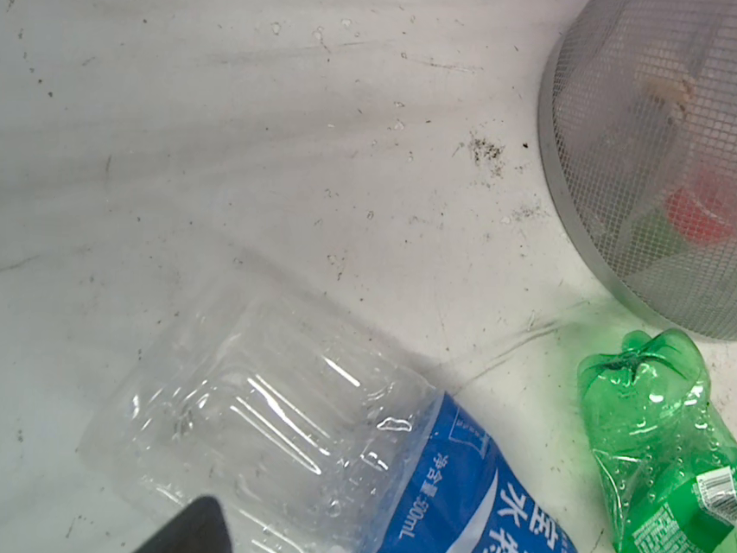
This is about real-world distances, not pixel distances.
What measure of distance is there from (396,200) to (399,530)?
0.133m

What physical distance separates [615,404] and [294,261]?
149mm

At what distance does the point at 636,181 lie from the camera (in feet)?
0.767

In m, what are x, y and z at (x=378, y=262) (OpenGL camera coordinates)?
(0.007, 0.007, -0.273)

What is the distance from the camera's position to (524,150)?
30.1cm

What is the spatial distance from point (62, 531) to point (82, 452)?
0.023 m

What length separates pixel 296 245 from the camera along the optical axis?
26.8cm

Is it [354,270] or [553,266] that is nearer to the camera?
[354,270]

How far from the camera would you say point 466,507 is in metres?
0.210

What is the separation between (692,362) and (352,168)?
177mm

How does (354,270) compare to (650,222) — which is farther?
(354,270)

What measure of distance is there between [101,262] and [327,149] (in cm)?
9.6

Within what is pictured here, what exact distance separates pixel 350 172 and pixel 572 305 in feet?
0.418

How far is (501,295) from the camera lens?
11.13 inches

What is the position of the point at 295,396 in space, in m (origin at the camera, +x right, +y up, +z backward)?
(-0.026, -0.043, -0.256)

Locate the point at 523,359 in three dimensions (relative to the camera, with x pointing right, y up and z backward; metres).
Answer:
(0.075, -0.037, -0.279)

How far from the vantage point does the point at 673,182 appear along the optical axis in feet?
0.698

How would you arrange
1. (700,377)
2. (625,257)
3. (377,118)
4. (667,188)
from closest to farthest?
1. (667,188)
2. (700,377)
3. (625,257)
4. (377,118)

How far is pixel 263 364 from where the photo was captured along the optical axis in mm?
257

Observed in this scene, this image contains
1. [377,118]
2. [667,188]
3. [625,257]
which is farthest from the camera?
[377,118]

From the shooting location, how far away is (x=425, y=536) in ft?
0.677

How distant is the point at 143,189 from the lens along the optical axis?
26.0 cm

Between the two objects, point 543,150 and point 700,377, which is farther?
point 543,150
